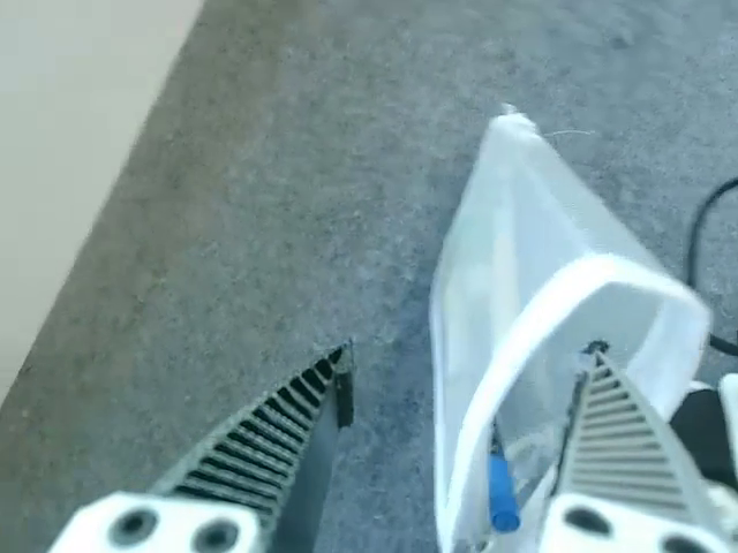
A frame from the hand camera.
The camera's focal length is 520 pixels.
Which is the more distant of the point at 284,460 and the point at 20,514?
The point at 20,514

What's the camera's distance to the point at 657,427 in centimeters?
About 9.0 cm

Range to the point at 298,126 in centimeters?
About 42.2 cm

